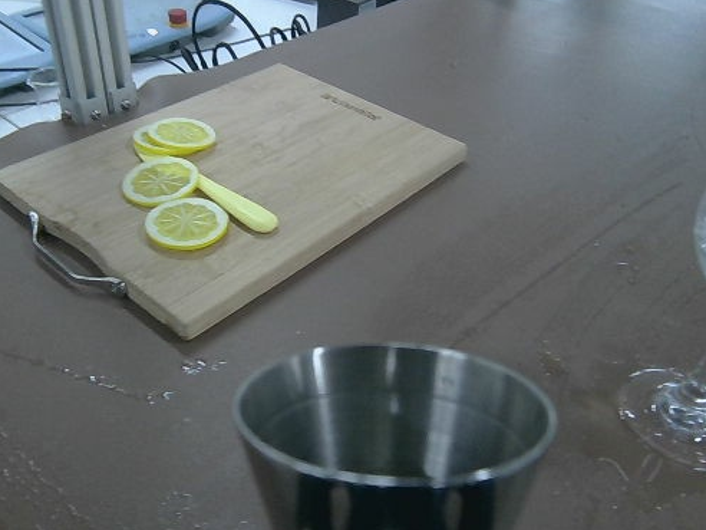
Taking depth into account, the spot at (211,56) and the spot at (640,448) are 76.1 centimeters apart.
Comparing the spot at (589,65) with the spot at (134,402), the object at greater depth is the spot at (589,65).
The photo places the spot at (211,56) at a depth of 92.6 centimeters.
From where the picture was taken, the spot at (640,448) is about 38.5 centimeters away.
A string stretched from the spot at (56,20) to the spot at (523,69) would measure 51.4 centimeters.
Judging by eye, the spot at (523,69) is 79.4 centimeters from the camera.
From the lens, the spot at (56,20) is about 54.7 centimeters away.
